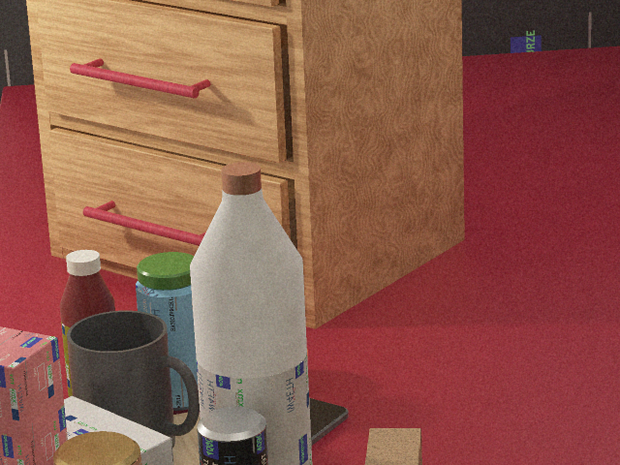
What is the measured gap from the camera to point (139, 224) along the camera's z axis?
1.993 m

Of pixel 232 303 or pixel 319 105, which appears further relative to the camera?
pixel 319 105

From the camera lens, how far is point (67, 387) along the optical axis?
6.090ft

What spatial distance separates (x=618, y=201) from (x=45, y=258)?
0.657m

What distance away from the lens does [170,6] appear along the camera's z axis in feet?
7.171

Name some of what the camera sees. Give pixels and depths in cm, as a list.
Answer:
- bottle (252, 317): 148.8 cm

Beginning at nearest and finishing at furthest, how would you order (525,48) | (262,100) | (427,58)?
1. (262,100)
2. (427,58)
3. (525,48)

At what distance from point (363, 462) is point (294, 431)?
6.75 inches

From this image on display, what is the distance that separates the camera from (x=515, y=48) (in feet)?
9.171

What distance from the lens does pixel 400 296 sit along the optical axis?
6.624ft

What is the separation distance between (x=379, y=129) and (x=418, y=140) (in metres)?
0.078

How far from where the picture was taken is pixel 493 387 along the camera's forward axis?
71.56 inches

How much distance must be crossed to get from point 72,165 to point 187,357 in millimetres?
379

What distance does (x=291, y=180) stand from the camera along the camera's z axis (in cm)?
227.2

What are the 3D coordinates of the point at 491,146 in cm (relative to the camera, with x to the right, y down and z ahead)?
(22.6, -10.7, 243.3)

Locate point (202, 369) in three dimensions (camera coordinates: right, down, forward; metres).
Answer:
(-0.084, 0.107, 1.527)

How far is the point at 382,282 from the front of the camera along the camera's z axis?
2037mm

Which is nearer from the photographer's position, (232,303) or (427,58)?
(232,303)
